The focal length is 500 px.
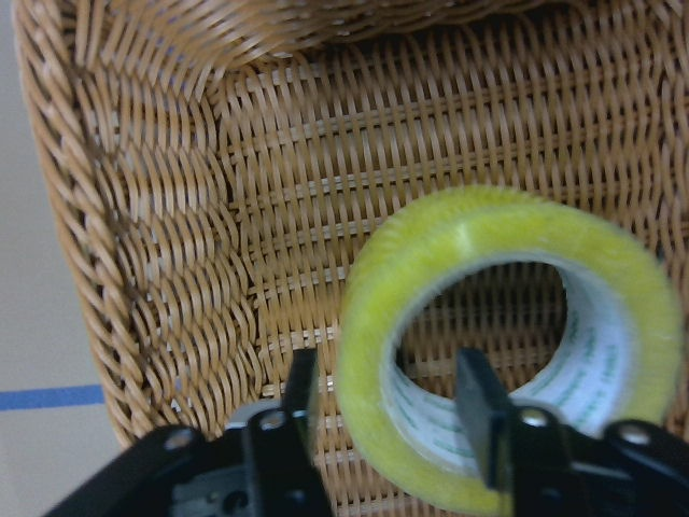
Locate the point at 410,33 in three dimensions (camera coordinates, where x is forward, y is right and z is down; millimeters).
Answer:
(193, 22, -85)

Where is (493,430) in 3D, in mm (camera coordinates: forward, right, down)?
(117, 32, 40)

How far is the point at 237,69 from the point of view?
0.199 metres

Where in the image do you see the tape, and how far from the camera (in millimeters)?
(518,248), 146 millimeters

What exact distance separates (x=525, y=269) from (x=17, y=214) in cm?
22.9

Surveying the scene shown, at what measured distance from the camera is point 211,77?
19.6 centimetres

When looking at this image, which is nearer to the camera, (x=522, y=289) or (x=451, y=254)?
(x=451, y=254)

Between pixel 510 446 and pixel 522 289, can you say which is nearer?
pixel 510 446

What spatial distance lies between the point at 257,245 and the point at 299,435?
0.116 meters

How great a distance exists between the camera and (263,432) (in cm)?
10.6

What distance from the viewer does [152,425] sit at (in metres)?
0.166

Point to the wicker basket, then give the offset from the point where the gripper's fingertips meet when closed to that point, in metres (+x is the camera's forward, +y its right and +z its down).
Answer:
(162, 270), offset (0.015, -0.078, -0.034)

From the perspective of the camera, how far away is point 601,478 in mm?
99

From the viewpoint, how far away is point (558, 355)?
20.9 cm

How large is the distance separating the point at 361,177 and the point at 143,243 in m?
0.087

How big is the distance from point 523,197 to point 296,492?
4.55 inches

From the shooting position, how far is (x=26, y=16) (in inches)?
5.42

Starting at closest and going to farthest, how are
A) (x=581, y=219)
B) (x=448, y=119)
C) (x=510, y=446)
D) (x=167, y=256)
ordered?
(x=510, y=446) < (x=581, y=219) < (x=167, y=256) < (x=448, y=119)

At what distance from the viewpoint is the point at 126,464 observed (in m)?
0.096
